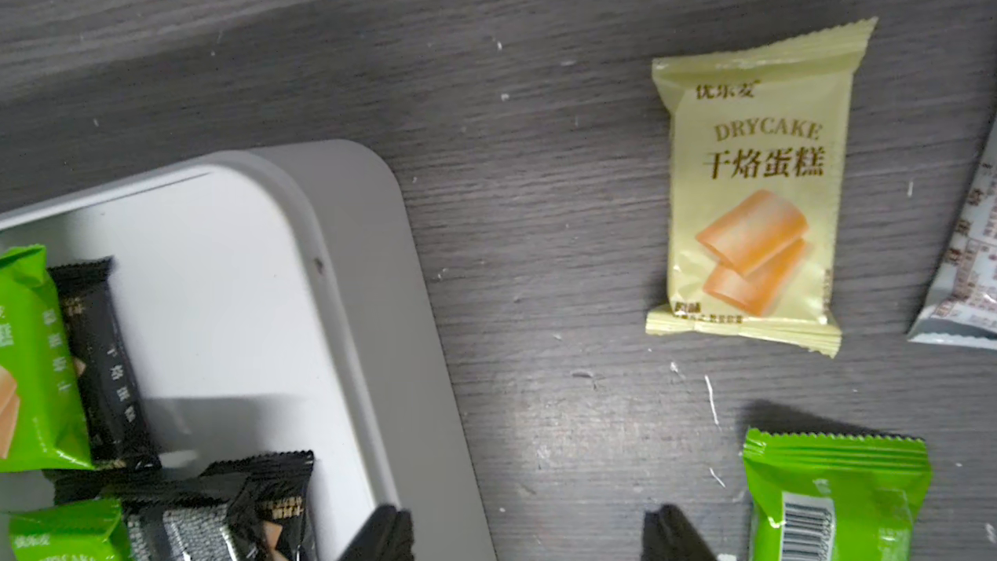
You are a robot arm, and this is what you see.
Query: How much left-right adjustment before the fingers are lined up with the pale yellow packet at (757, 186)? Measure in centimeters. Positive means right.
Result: +5.7
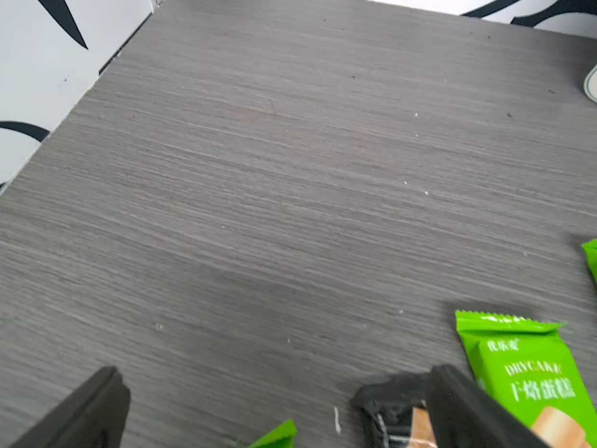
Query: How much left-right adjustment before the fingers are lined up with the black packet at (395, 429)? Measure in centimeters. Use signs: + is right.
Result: +5.6
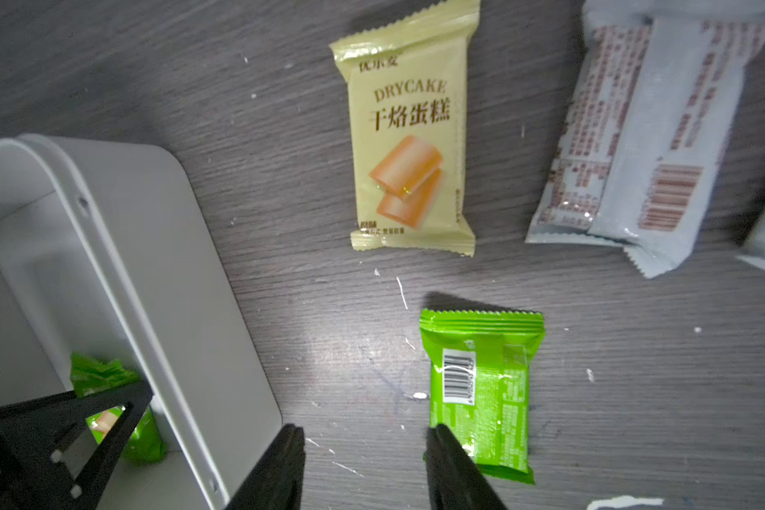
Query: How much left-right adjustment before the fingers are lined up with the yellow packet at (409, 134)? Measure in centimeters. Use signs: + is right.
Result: +1.3
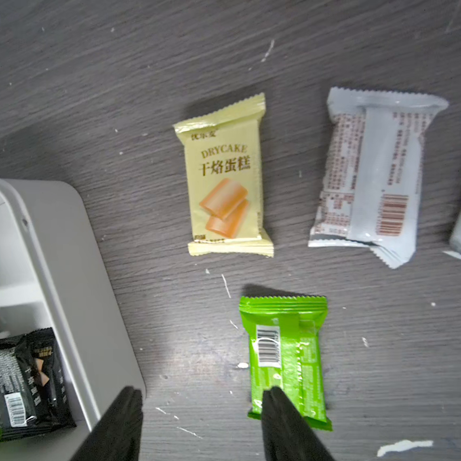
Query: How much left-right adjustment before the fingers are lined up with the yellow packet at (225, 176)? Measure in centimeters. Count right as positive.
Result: +0.8
